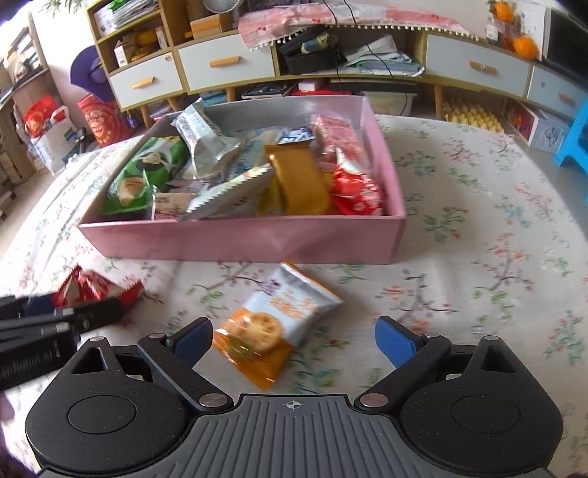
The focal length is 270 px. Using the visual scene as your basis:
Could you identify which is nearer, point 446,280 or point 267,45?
point 446,280

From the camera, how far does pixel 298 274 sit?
17.2cm

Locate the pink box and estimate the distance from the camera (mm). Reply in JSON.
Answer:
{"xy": [239, 238], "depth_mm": 172}

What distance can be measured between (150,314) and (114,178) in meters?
0.14

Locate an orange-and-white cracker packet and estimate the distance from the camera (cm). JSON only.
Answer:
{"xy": [279, 316], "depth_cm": 15.1}

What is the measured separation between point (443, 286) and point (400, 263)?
0.112 ft

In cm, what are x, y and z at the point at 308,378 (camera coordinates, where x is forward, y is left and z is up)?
(14.0, -0.8, -6.9)

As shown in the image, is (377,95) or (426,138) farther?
(377,95)

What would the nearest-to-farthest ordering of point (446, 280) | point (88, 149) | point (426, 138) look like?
1. point (446, 280)
2. point (426, 138)
3. point (88, 149)

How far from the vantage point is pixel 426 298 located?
0.528 ft

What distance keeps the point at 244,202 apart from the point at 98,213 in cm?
14.6

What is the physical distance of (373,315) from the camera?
0.16 m

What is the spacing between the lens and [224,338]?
0.15m

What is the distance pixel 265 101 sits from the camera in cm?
27.6

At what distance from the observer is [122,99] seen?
924mm

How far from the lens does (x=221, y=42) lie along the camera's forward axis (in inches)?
29.33

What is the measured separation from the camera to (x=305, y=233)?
0.16 m

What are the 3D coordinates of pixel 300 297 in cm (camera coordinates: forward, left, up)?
(15.6, -0.3, -2.5)

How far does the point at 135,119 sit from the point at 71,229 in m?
1.16
